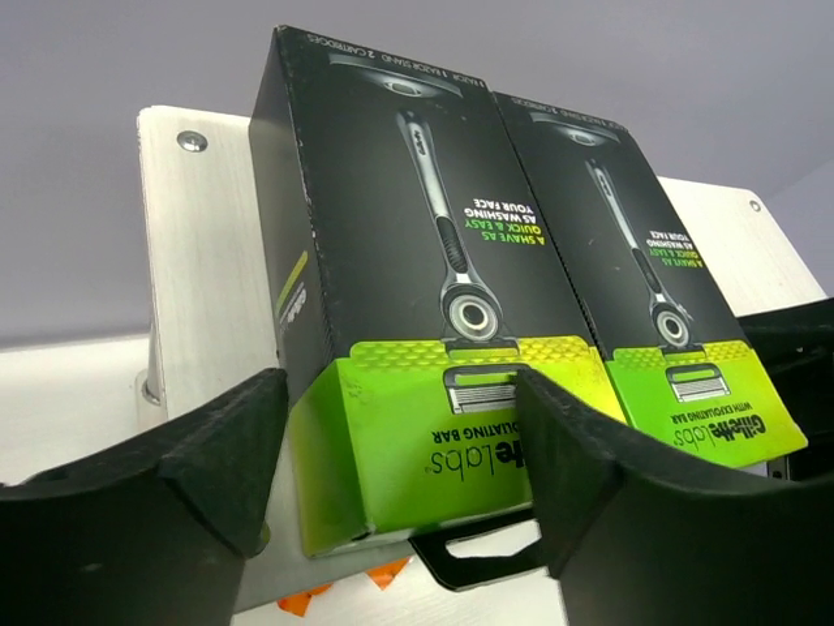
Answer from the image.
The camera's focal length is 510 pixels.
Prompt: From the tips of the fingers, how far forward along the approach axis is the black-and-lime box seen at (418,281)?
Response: Something like 1.1 in.

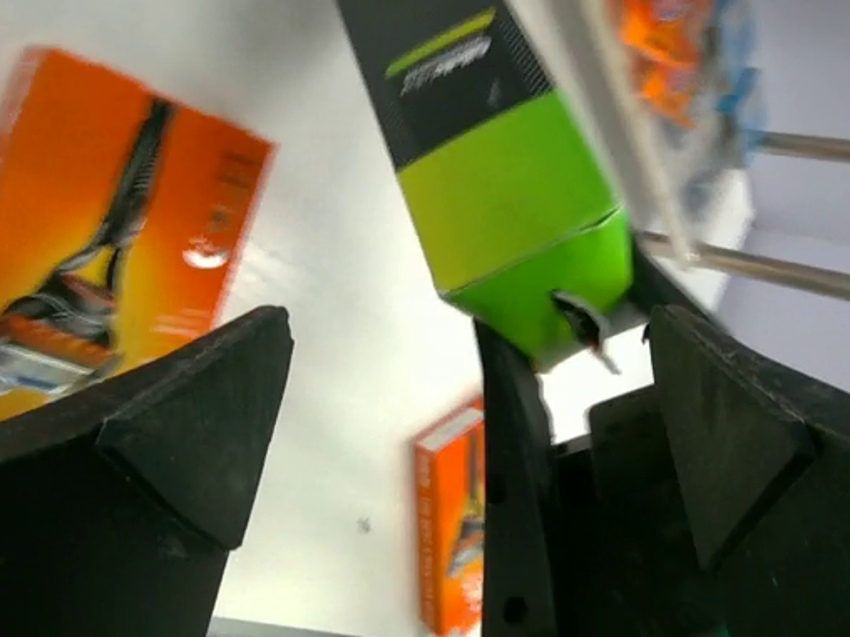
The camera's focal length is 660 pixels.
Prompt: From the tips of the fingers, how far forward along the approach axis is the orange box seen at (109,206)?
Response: Something like 3.4 in.

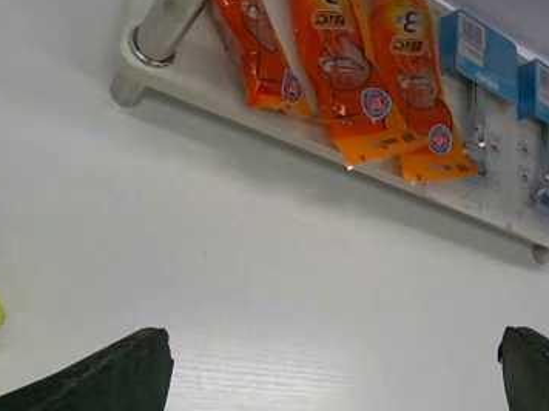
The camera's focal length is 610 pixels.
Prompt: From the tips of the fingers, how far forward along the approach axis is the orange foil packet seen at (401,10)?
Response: Something like 16.1 in.

